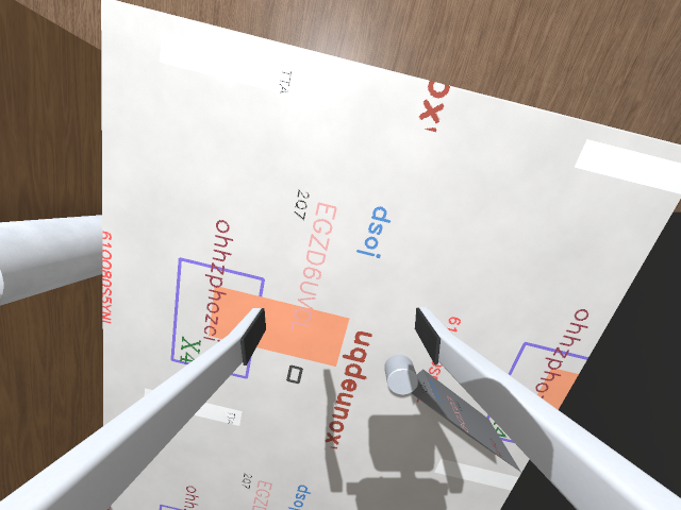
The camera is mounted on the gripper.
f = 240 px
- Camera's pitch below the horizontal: 76 degrees
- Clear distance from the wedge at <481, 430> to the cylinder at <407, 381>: 0.6 centimetres
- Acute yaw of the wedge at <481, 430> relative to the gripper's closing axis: 39 degrees
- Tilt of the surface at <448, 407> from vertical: 0 degrees
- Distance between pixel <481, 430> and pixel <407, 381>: 8.6 centimetres
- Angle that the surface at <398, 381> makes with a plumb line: 90 degrees
